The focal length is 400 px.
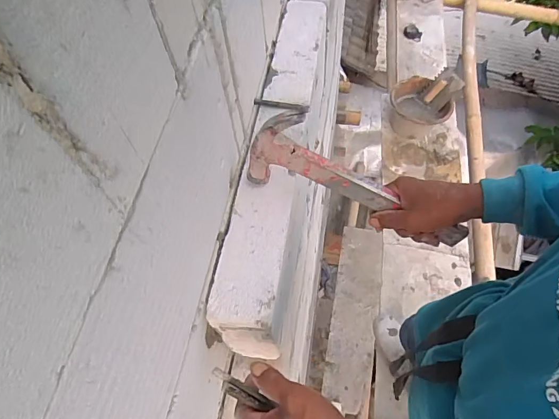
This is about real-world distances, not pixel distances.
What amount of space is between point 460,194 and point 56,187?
38.6 cm

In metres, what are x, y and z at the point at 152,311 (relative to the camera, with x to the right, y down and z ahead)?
(-0.102, 0.083, 0.325)

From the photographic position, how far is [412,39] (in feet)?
5.886

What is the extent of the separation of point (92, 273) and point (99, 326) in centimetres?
3.8

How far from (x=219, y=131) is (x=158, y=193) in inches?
6.30

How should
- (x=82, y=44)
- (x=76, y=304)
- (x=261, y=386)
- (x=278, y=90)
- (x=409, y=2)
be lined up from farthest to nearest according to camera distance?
(x=409, y=2)
(x=278, y=90)
(x=261, y=386)
(x=76, y=304)
(x=82, y=44)

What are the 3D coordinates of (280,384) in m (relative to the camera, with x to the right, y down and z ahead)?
(0.002, 0.155, 0.351)

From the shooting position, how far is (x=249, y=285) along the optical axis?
0.453 m

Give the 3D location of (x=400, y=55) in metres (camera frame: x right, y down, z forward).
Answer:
(0.548, -0.691, 1.760)

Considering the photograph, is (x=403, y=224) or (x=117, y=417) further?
(x=403, y=224)

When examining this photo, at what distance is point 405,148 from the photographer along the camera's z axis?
1.546m

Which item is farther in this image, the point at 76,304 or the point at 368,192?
the point at 368,192

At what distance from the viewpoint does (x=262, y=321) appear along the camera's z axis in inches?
17.00

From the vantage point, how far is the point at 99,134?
224 millimetres

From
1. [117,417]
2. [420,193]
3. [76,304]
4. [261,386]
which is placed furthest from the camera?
[420,193]

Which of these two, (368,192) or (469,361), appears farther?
(368,192)

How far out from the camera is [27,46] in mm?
170

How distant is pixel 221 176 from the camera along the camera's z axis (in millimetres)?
474

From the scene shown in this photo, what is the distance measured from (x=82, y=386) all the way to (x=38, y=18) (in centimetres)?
19.8

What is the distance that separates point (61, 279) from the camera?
208 millimetres

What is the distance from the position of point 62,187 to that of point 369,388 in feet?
9.323

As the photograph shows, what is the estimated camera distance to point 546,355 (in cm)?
27.0

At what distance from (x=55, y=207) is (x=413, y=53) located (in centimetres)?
186.4
